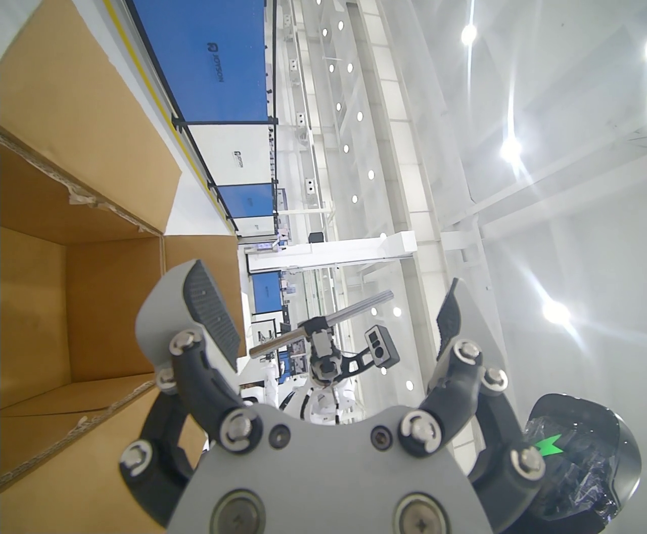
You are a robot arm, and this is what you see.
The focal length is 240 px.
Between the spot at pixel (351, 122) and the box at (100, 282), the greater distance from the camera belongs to the spot at pixel (351, 122).
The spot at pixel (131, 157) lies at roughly 0.3 m from the camera.
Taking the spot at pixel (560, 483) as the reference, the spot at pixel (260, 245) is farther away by 5.9 m.
